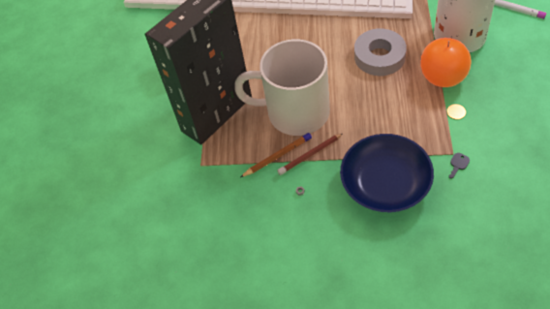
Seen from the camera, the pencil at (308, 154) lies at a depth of 815 mm.
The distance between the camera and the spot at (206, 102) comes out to 808 mm.
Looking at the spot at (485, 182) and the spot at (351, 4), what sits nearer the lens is the spot at (485, 182).
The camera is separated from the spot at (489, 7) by 827 mm.
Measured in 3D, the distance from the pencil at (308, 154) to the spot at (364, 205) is 108 mm.
